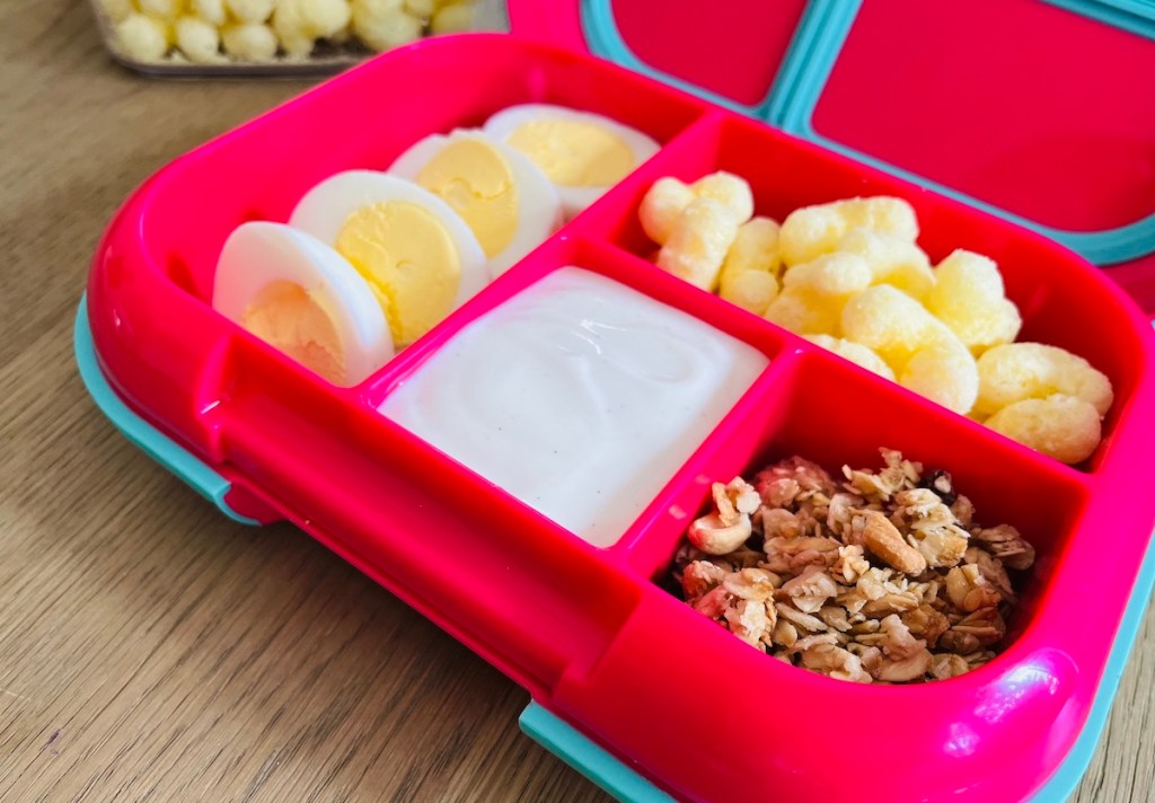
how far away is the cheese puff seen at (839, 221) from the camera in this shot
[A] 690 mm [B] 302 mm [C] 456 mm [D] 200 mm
B
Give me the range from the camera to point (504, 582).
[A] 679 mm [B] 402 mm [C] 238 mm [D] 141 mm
C
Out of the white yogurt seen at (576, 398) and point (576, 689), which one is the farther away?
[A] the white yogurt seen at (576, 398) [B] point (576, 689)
A
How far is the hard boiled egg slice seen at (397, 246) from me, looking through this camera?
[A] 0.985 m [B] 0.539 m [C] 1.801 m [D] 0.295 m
D
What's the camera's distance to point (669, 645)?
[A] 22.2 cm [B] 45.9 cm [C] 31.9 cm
A
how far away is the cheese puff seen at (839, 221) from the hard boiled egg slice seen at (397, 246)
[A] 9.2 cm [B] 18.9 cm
A
